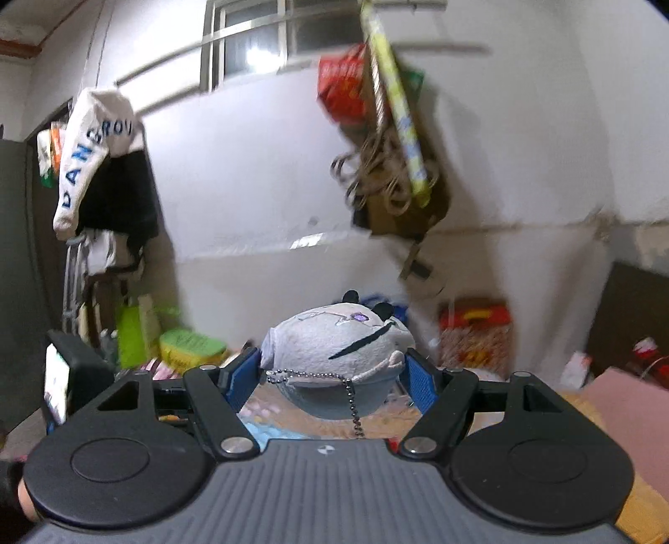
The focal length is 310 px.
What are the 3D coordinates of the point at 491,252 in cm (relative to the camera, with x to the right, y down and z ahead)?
(55.6, -10.1, 99.6)

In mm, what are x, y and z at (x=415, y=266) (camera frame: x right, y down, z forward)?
(276, -50, 1023)

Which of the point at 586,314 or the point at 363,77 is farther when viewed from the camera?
the point at 586,314

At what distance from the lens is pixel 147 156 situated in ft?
3.79

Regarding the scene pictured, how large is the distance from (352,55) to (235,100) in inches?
19.89

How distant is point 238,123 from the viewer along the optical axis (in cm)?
107.5

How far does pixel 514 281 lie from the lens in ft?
3.27

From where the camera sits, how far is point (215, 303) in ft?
4.02

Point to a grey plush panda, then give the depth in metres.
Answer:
(335, 347), 0.125 metres

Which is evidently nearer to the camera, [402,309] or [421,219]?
[421,219]

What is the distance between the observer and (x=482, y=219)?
0.98m

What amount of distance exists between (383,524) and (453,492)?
15 mm

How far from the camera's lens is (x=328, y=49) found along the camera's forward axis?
98.1cm

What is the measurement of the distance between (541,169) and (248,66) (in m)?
1.22

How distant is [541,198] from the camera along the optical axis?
0.92 m

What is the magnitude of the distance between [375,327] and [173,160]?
1351mm

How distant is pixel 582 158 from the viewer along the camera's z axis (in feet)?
2.75

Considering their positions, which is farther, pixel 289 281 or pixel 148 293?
pixel 148 293
